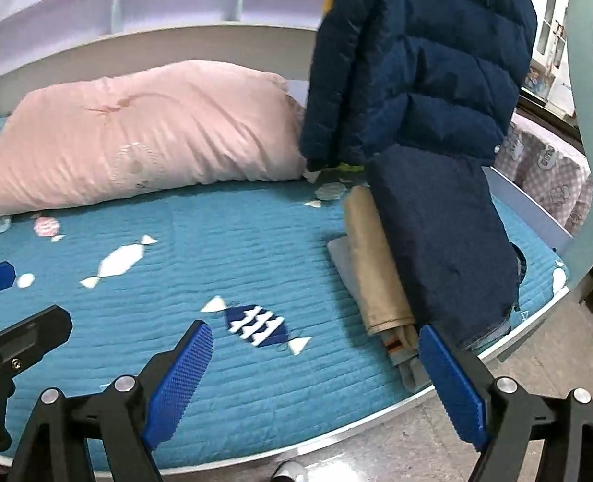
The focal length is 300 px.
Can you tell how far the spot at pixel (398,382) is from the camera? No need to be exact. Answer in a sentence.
It's about 14 inches away.

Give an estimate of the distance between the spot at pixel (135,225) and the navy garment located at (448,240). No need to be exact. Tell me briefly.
~23 inches

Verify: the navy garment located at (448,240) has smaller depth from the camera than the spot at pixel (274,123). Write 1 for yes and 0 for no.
1

